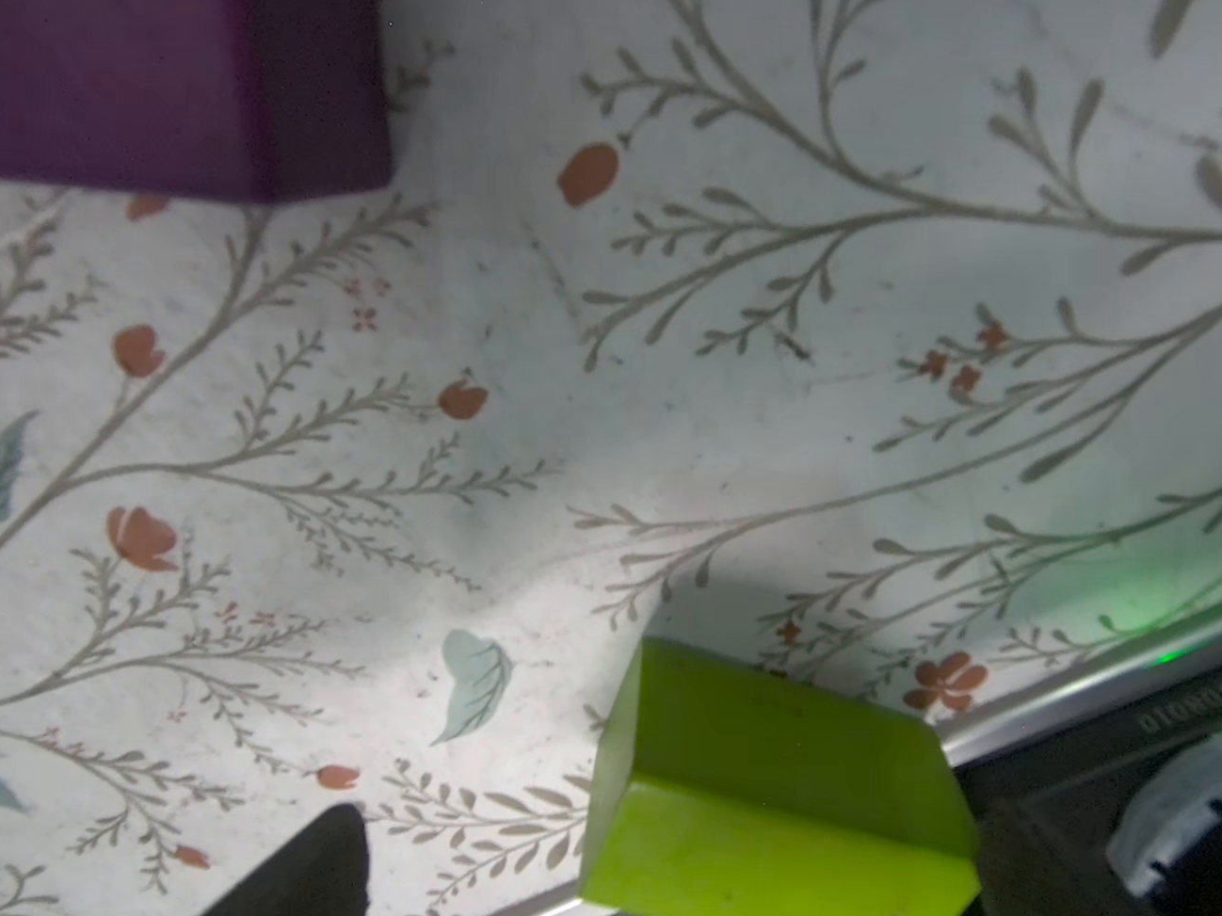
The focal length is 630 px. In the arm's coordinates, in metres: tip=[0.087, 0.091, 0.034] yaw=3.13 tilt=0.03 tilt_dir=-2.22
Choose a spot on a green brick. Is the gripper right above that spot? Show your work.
Green brick: pixel (778, 824)
Going straight down, the gripper lands at: (694, 829)
Offset right in the picture ~ 0.013 m
Offset up in the picture ~ 0.001 m
Picture right, in the arm's axes = (cos(yaw), sin(yaw)) = (cos(3.13), sin(3.13)) = (-1.000, 0.012)
Picture up, in the arm's axes = (-sin(yaw), cos(yaw)) = (-0.012, -1.000)
Move = offset right * picture right + offset up * picture up = 0.013 * (-1.000, 0.012) + 0.001 * (-0.012, -1.000) = (-0.013, -0.001) m
Target = tip + move = (0.087, 0.091) + (-0.013, -0.001) = (0.074, 0.090) m
Distance to move = sqrt((-0.013)**2 + (-0.001)**2) = 0.013 m
Lined up (within 0.02 m)? 0.013 < 0.02, so yes
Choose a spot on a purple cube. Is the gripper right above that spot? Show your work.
Purple cube: pixel (163, 58)
Going straight down, the gripper lands at: (694, 829)
Offset right in the picture ~ -0.046 m
Offset up in the picture ~ 0.093 m
Picture right, in the arm's axes = (cos(yaw), sin(yaw)) = (cos(3.13), sin(3.13)) = (-1.000, 0.012)
Picture up, in the arm's axes = (-sin(yaw), cos(yaw)) = (-0.012, -1.000)
Move = offset right * picture right + offset up * picture up = -0.046 * (-1.000, 0.012) + 0.093 * (-0.012, -1.000) = (0.045, -0.094) m
Target = tip + move = (0.087, 0.091) + (0.045, -0.094) = (0.132, -0.003) m
Distance to move = sqrt(0.045**2 + (-0.094)**2) = 0.104 m
Lined up (within 0.02 m)? 0.104 >= 0.02, so no
